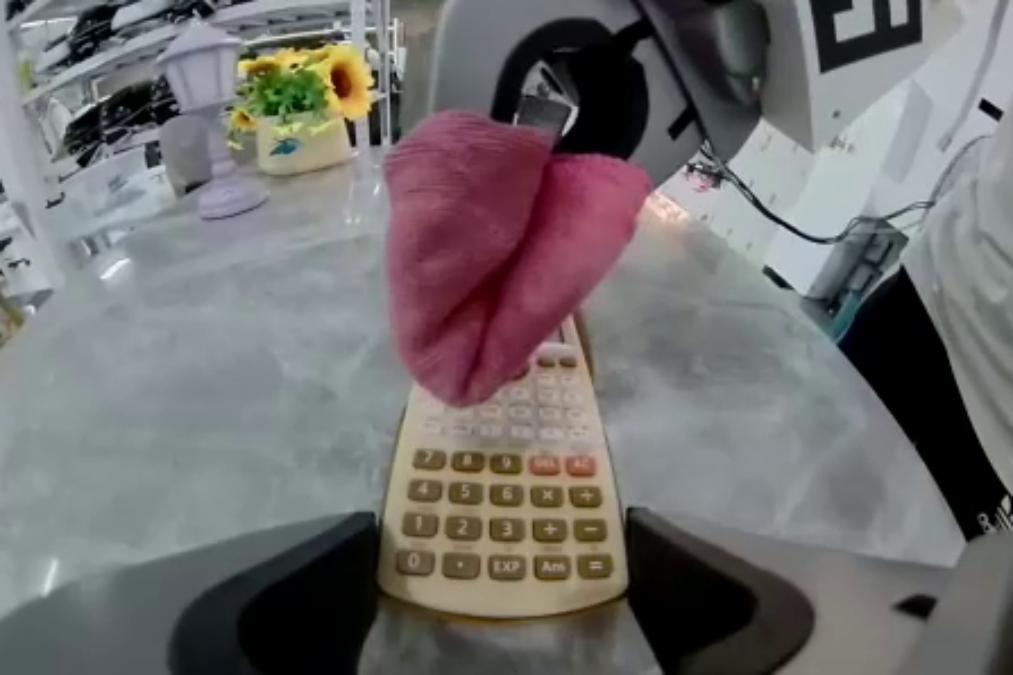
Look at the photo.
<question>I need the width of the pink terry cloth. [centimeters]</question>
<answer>6.0cm</answer>
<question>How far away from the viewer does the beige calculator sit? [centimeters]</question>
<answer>9.8cm</answer>
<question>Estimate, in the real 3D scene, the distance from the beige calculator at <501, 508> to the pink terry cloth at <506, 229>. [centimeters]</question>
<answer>8.3cm</answer>
